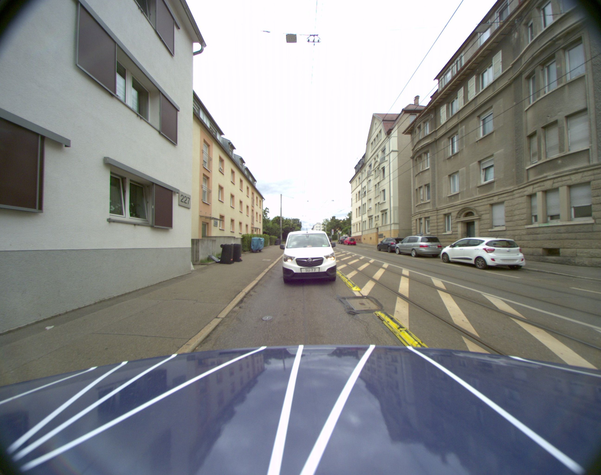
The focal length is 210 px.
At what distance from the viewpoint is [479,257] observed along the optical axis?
9964 millimetres

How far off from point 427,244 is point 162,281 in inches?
604

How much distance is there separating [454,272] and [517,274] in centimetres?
229

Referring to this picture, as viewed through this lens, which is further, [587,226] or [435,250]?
[435,250]

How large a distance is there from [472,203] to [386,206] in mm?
14200

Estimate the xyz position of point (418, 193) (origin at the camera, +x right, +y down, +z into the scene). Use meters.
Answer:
(12.01, -4.77, 21.71)

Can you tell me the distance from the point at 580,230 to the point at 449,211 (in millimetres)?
8832

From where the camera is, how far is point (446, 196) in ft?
59.2

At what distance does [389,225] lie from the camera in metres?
28.9

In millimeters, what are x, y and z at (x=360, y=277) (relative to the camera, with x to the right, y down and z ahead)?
(2317, 1454, 8282)

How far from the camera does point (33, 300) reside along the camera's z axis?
3.38 m

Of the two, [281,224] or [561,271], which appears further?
[281,224]

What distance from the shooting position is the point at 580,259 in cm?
915

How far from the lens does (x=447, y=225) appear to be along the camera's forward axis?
18.5 metres

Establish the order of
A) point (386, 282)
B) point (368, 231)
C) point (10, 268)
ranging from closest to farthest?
point (10, 268)
point (386, 282)
point (368, 231)

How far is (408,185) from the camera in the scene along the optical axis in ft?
91.5

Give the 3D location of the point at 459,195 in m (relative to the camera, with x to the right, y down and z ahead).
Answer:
(12.40, -3.45, 16.57)

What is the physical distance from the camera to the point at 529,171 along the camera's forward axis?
1122 centimetres

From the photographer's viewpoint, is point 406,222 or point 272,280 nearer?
point 272,280

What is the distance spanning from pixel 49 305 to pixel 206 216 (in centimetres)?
1318

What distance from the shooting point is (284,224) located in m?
46.6

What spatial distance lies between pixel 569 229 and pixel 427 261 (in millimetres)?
5824

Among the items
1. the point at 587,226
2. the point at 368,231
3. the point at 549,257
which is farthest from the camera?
the point at 368,231
